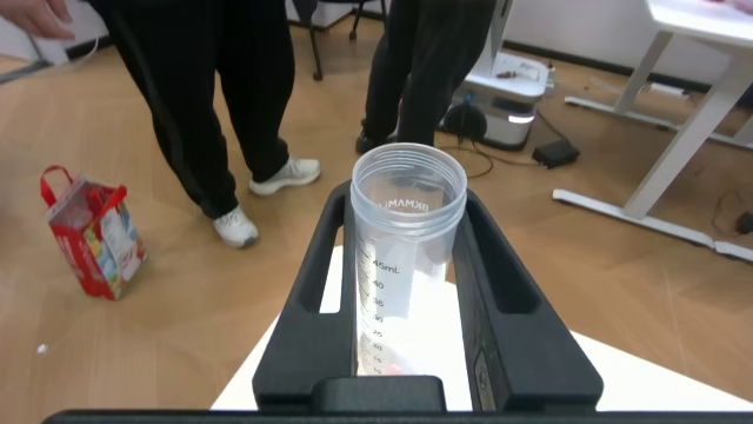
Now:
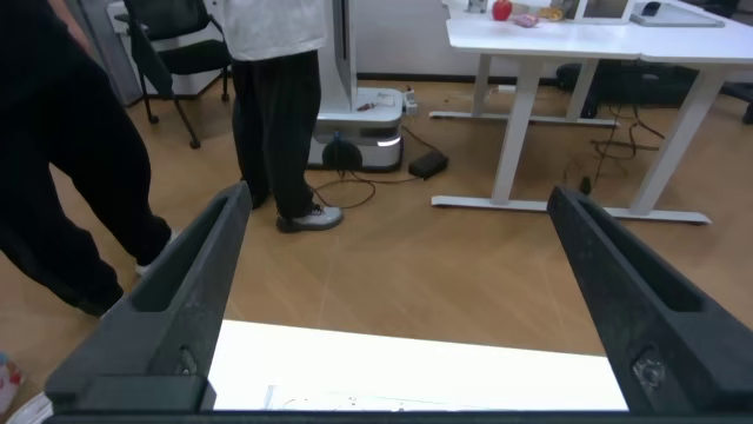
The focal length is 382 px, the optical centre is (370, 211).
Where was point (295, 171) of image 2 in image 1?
[428, 126]
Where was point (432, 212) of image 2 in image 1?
[551, 205]
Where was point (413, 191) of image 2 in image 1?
[533, 177]
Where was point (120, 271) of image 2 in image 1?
[238, 183]
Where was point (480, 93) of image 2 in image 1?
[634, 88]
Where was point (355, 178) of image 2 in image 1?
[474, 148]
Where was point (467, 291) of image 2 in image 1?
[577, 301]
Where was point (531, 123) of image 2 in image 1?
hidden
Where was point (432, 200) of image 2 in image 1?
[553, 193]
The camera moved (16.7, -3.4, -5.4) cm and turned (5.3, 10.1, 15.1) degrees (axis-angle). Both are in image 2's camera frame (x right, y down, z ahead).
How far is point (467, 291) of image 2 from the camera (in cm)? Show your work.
In image 1: (577, 301)
Lens distortion: small
Without the rotation = (577, 301) rotated by (-5.3, -10.1, -15.1) degrees = (520, 284)
Parallax in x = 520 − 467 = 53 px
Pixels from centre = 520 − 370 = 150 px
Depth = (focal length × move right − pixels from centre × move ahead) / parallax = (382 × 16.7 − 150 × (-5.4)) / 53 = (6379.4 − (-810)) / 53 = 7189.4 / 53 = 135.6 cm
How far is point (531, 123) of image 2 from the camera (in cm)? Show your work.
In image 1: hidden, so can't triangulate
Depth ≈ 239.4 cm
